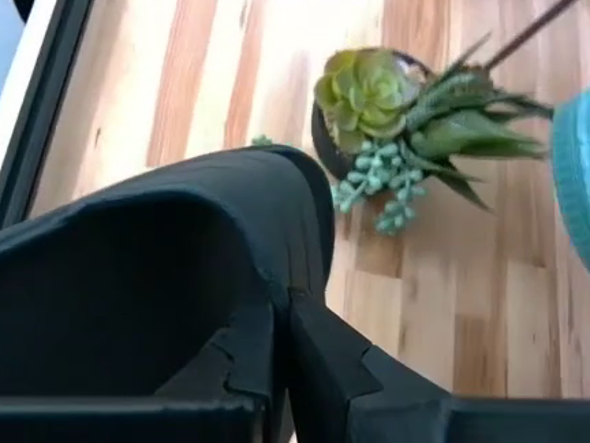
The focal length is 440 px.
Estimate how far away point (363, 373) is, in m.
0.064
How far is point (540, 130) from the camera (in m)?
0.390
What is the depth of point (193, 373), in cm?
6.3
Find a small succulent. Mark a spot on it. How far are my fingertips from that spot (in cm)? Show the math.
Where the fingertips would meet: pixel (285, 310), depth ≈ 11.0 cm
Small succulent: pixel (365, 88), depth ≈ 27.7 cm
Forward = object depth − fingertip depth = 27.7 − 11.0 = 16.7 cm
Right of the fingertips ≈ 6.5 cm
Down from the fingertips ≈ -11.0 cm
Distance = √(forward² + right² + down²) = √(16.7² + 6.5² + (-11.0)²) = 21.0 cm
